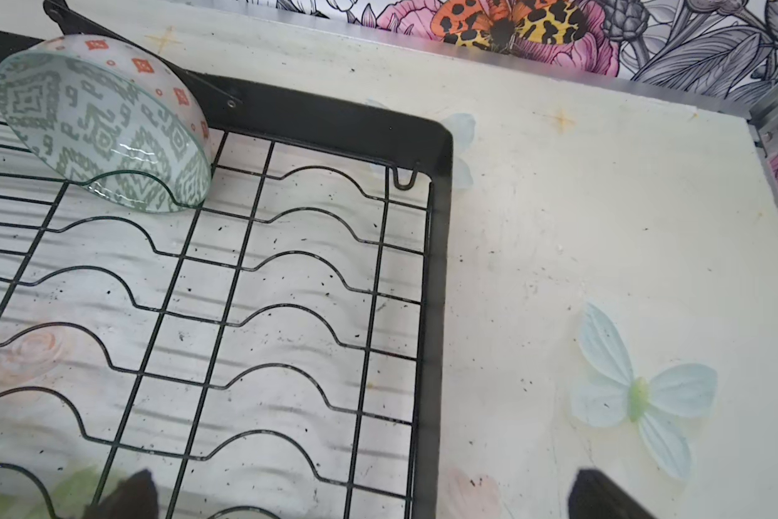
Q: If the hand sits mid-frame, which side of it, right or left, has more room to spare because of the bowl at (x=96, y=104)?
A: right
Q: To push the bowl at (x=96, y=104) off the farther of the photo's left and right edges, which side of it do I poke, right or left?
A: left
